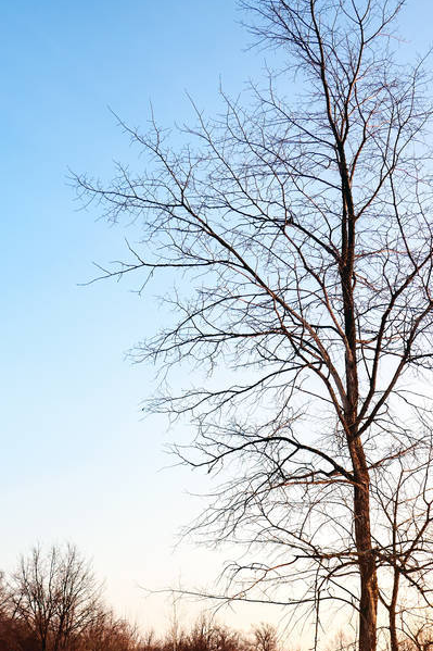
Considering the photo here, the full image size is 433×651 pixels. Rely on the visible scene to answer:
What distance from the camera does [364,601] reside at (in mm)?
6542

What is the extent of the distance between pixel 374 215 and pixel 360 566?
389 cm

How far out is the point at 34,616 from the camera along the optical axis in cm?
1803

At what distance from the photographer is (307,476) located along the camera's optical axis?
6882 millimetres

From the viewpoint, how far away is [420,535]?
6424 mm

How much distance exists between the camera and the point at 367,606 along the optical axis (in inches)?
257

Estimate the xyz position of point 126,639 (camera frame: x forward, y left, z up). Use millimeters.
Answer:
(27593, 3671, -12790)

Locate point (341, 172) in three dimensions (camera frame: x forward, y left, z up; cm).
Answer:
(816, -143, 171)

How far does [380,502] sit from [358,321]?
2.12m

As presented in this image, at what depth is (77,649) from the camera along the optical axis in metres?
19.4

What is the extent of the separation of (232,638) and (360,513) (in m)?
32.8

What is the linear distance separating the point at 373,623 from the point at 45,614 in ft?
44.5

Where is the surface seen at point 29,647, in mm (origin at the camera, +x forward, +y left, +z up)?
(31103, 8542, -14721)

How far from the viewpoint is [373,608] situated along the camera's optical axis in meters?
6.57

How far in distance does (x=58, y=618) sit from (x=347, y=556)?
13.8 metres

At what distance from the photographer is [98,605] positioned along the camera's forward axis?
23.3m

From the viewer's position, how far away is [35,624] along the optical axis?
1791 centimetres
